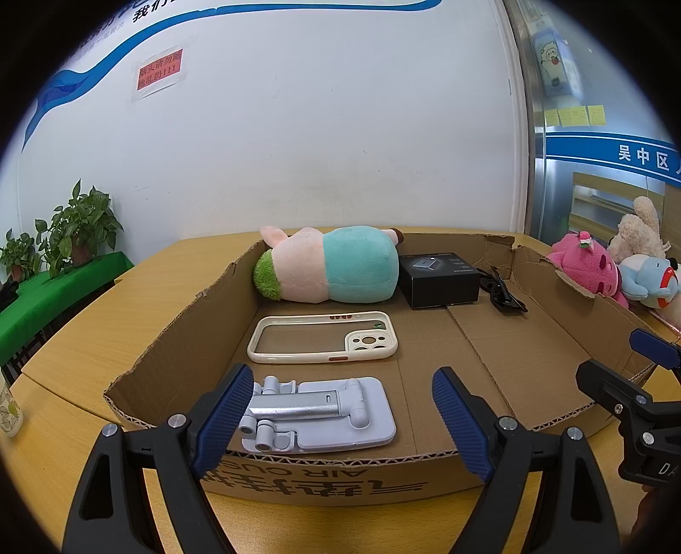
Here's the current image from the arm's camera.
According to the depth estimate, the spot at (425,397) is 7.8 inches from the camera.
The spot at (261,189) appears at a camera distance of 31.7 inches.
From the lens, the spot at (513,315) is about 12.0 inches away.
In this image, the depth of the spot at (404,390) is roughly 8.2 inches.
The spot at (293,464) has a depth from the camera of 3.3 inches.
